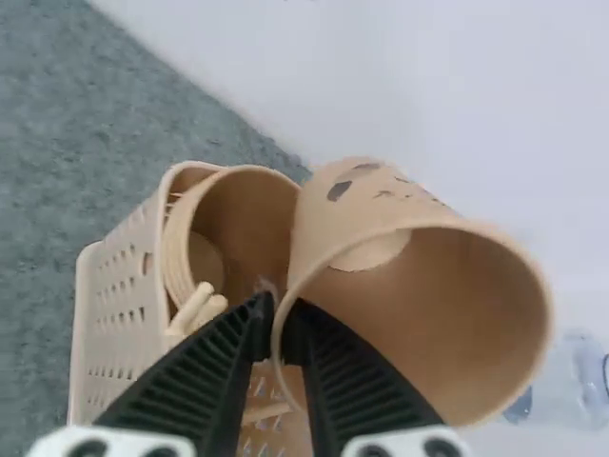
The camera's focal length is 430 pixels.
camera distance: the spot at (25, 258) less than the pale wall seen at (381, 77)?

Yes.

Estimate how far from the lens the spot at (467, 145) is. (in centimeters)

Approx. 38.5cm.

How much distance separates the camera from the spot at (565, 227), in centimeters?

Approx. 45.1cm.

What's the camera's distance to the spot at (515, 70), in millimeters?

Approx. 314mm.

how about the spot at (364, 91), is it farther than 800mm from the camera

No.

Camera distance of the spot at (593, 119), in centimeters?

Approx. 33.3cm.

